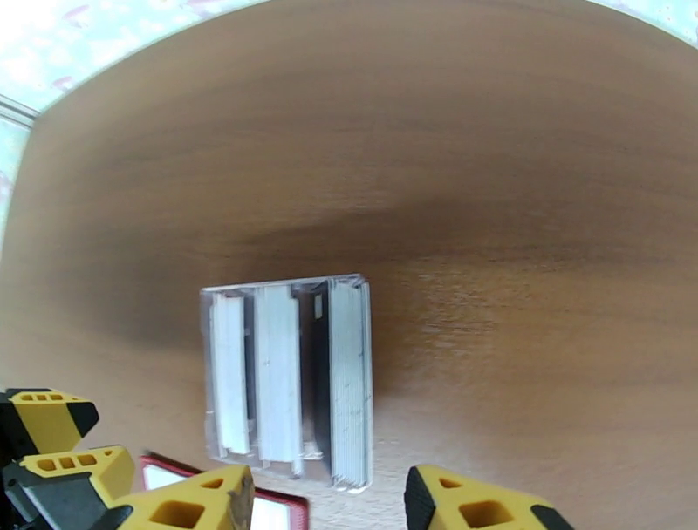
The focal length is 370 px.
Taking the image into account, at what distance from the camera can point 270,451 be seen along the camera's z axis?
167 mm

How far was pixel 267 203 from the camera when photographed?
250mm

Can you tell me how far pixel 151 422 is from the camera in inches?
10.48

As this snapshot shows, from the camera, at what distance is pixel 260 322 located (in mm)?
175

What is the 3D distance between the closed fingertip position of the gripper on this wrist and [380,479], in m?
0.149

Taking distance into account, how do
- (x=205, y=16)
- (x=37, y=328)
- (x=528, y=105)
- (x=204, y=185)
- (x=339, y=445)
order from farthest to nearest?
(x=37, y=328) → (x=205, y=16) → (x=204, y=185) → (x=528, y=105) → (x=339, y=445)

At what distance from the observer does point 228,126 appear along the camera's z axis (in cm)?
26.6

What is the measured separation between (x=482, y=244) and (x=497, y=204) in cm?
2.8

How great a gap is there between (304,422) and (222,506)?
107 millimetres

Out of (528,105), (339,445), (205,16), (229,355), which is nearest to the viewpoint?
(339,445)

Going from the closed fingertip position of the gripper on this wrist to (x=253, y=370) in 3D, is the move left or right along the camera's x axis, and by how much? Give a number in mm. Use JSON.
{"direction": "left", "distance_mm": 49}

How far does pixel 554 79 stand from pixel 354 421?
0.267 meters

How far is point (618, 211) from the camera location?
0.619 feet

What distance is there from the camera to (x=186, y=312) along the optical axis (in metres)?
0.262

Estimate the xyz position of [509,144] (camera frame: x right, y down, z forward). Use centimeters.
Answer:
(11.0, -9.4, 21.1)

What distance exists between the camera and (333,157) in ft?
0.790

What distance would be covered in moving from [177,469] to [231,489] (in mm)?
241

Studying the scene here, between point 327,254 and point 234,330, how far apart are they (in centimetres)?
8.1

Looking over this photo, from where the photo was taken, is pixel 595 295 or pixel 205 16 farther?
pixel 205 16

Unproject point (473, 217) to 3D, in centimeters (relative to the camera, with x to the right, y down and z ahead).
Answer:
(7.9, -4.3, 21.5)

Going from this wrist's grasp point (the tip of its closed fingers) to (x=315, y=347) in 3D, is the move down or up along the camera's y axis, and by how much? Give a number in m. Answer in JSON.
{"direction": "up", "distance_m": 0.020}

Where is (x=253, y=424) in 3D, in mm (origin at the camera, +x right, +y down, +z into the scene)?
(-48, 73, 180)

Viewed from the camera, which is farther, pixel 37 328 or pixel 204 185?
pixel 37 328

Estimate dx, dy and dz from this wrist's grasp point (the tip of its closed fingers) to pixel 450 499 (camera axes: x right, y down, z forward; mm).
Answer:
(21, -2, -22)

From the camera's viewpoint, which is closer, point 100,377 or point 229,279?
point 229,279

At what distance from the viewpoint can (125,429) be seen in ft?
0.902

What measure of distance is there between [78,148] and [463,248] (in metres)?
0.440
